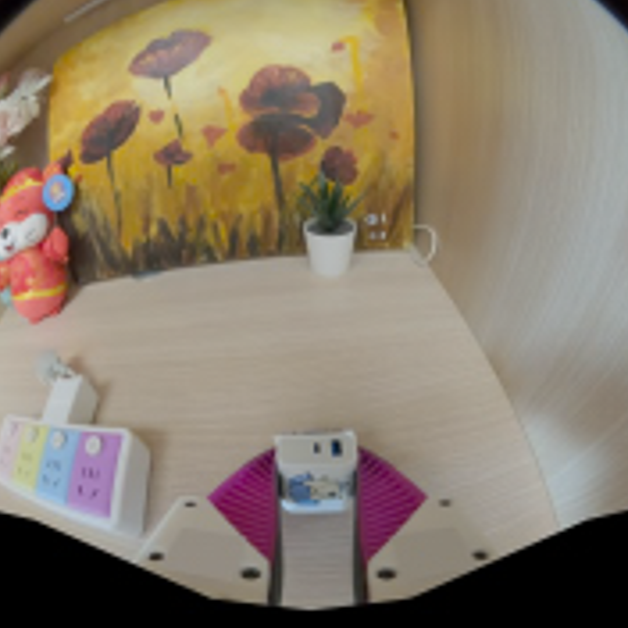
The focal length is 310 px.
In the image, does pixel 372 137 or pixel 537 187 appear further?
pixel 372 137

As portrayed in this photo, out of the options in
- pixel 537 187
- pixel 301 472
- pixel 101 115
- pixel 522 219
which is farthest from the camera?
pixel 101 115

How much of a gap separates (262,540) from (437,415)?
0.613ft

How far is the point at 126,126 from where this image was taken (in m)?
0.28

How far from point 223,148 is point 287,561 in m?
0.39

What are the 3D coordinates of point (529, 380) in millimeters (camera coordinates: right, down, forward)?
(170, 50, 198)

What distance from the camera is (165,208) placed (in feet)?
1.11

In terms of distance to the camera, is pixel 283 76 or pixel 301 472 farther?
pixel 283 76

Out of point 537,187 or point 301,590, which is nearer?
point 301,590

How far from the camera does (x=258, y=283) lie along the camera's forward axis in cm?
35.8

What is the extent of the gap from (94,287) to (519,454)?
546mm

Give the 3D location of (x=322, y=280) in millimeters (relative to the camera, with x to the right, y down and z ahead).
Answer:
(10, -39, 359)

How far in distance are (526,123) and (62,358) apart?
0.51m

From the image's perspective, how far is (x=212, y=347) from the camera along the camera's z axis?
28.4 cm

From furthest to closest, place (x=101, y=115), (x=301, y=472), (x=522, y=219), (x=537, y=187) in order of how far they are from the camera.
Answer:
(x=101, y=115), (x=522, y=219), (x=537, y=187), (x=301, y=472)

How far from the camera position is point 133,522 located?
14.0 centimetres

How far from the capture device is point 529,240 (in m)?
0.19

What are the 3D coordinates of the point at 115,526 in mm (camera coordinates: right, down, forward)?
(-120, 126, 123)

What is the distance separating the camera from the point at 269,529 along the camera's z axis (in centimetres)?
8.1

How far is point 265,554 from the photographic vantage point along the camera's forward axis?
0.221 ft

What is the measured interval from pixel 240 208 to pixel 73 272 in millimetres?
284

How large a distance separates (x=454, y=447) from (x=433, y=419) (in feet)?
0.10

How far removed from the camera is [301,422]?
0.738 feet
